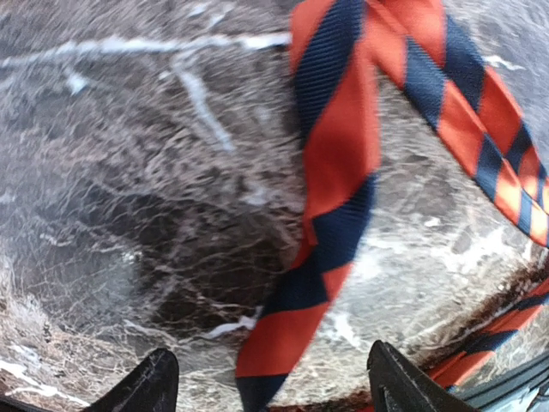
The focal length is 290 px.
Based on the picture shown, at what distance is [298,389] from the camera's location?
0.13m

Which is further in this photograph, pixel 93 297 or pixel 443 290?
pixel 443 290

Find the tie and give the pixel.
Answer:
[331,198]

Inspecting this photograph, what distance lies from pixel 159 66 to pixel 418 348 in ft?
0.63

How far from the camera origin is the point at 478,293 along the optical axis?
0.15 metres

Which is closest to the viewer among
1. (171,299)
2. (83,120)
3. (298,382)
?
(83,120)

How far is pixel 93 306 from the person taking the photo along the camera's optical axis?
0.10m

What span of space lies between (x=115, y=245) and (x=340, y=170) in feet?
0.28

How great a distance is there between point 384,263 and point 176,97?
0.364ft

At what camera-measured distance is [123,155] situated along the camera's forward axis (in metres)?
0.10

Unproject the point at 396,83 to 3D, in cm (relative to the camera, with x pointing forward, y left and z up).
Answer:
(10.7, -5.4, 5.1)

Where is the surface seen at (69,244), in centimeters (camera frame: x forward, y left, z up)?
(9.7, 7.8, -1.5)

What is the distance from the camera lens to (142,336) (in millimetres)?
111

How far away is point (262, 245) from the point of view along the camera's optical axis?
0.11 meters

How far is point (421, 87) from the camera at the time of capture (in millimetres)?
104

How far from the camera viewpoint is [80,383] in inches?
4.32

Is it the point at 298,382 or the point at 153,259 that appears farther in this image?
the point at 298,382
